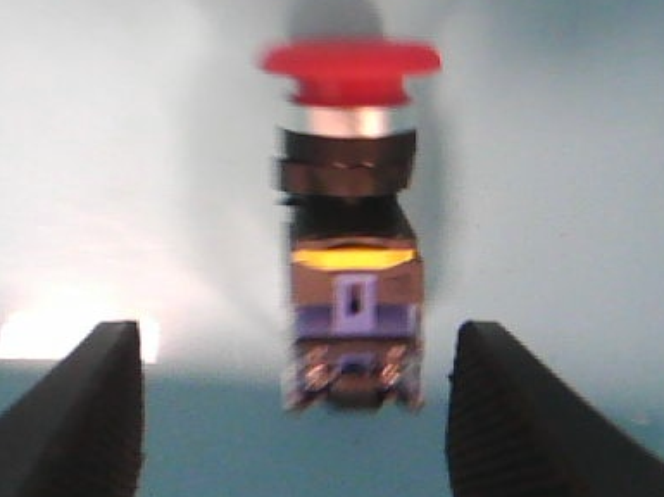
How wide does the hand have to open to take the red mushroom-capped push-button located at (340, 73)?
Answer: 1.4 cm wide.
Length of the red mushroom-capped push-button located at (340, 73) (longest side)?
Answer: Around 3.4 cm, longest side.
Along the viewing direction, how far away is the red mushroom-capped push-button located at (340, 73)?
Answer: About 17.9 cm from the camera.
